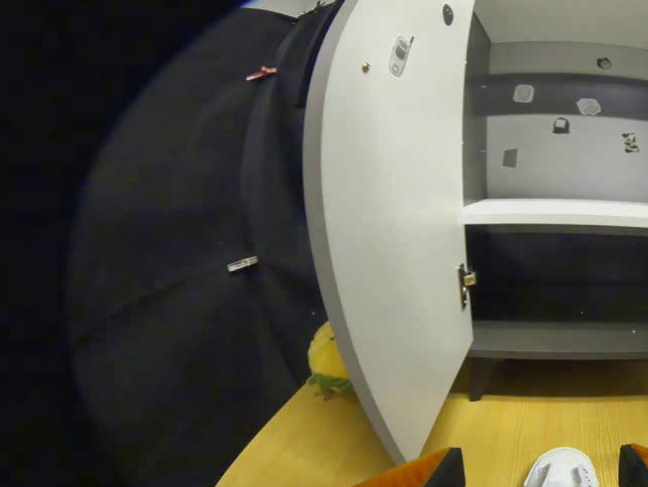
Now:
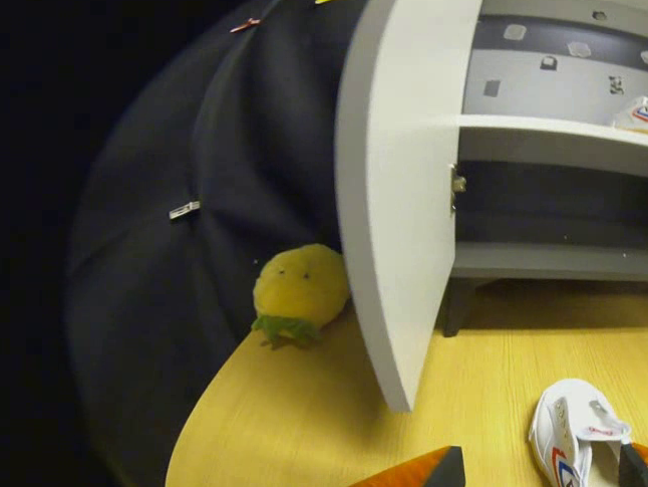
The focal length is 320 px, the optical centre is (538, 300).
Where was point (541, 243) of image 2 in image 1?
[556, 319]
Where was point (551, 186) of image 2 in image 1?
[576, 254]
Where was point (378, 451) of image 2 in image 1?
out of view
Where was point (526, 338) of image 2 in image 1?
[541, 405]
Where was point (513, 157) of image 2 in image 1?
[538, 227]
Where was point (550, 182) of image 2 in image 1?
[574, 250]
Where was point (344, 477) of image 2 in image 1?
out of view
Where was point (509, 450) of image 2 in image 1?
out of view
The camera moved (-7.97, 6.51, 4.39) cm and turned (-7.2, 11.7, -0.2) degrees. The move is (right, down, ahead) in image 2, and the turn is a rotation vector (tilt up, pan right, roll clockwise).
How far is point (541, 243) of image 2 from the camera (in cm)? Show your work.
Match in image 1: (556, 319)
Lens distortion: too large to triangulate
Depth: about 46.6 cm
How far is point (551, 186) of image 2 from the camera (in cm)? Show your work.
Match in image 1: (576, 254)
Lens distortion: too large to triangulate
Depth: about 59.8 cm
